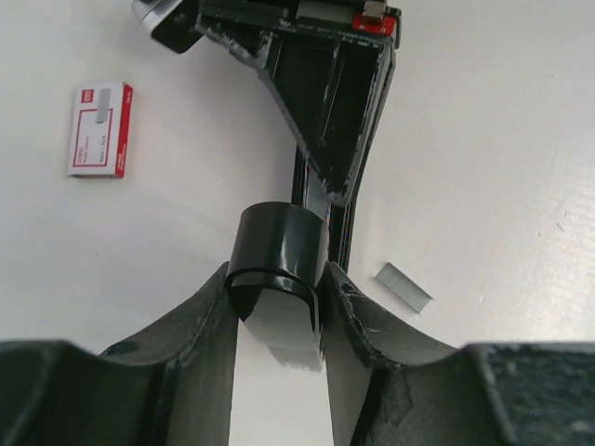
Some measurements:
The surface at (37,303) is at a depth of 27.9cm.
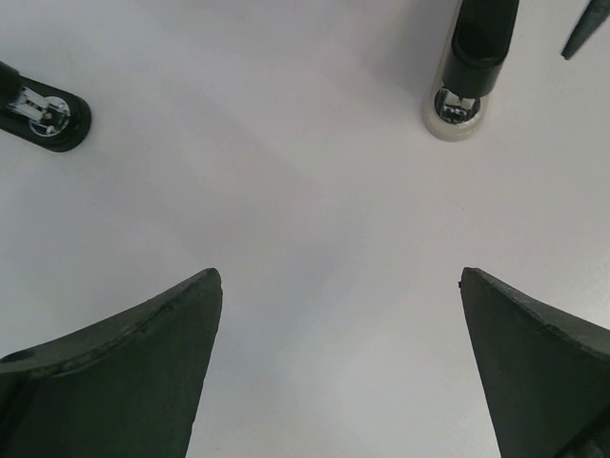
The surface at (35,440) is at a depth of 6.5cm.
